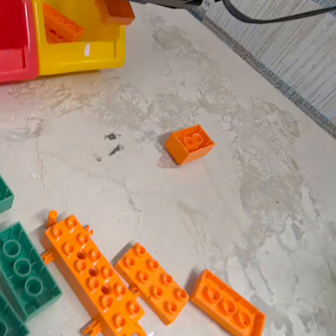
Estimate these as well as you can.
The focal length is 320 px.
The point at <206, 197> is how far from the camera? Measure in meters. About 0.392m from the camera.
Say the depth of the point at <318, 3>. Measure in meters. Approximately 0.619m.
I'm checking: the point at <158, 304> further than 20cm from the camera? yep
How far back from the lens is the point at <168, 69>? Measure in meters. It's roughly 0.513m from the lens.
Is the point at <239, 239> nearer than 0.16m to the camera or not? nope
